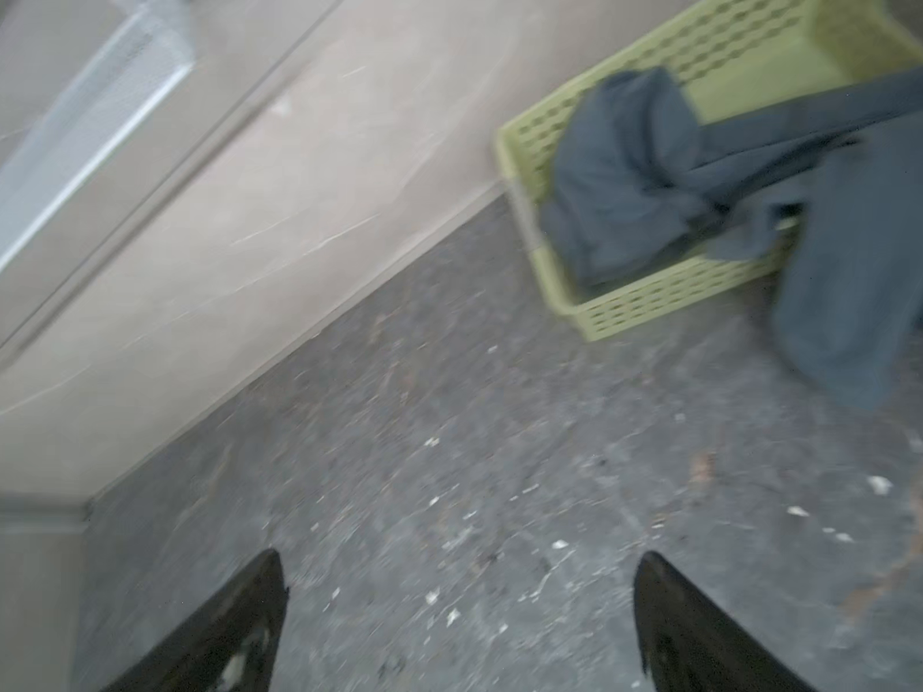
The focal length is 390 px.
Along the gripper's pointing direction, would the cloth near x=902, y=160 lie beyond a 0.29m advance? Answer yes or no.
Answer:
no
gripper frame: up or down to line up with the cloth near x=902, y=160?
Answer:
up
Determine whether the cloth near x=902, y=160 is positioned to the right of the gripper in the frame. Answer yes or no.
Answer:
yes
